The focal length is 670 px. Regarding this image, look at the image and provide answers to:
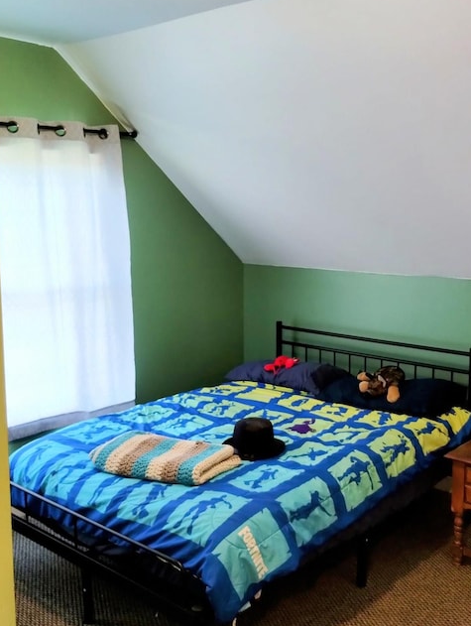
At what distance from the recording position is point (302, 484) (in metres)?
2.89

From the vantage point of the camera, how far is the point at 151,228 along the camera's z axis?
460 cm

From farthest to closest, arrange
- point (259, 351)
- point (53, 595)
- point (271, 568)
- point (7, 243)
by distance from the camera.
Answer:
point (259, 351)
point (7, 243)
point (53, 595)
point (271, 568)

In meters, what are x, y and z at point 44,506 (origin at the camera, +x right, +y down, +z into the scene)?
(-0.86, 0.87, 3.07)

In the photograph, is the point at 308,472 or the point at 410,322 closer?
the point at 308,472

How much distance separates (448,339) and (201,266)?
1836 mm

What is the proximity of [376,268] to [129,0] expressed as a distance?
89.5 inches

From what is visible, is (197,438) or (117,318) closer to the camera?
(197,438)

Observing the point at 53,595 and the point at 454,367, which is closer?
the point at 53,595

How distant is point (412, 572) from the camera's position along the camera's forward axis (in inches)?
128

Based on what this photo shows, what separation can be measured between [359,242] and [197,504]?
2.12 m

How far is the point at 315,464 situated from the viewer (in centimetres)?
308

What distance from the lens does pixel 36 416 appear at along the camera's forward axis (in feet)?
13.3

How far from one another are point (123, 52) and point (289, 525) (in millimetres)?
2570

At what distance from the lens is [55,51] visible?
3.98 metres

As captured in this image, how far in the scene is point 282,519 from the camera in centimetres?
268

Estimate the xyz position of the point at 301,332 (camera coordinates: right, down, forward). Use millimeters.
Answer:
(482, 143, 4854)

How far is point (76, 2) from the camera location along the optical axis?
117 inches

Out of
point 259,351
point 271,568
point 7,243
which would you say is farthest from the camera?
point 259,351

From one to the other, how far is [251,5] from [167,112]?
46.7 inches

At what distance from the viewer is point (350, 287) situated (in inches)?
179

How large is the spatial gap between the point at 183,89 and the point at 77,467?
203 cm

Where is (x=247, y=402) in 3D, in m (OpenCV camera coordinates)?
(0.07, 0.55, 4.13)
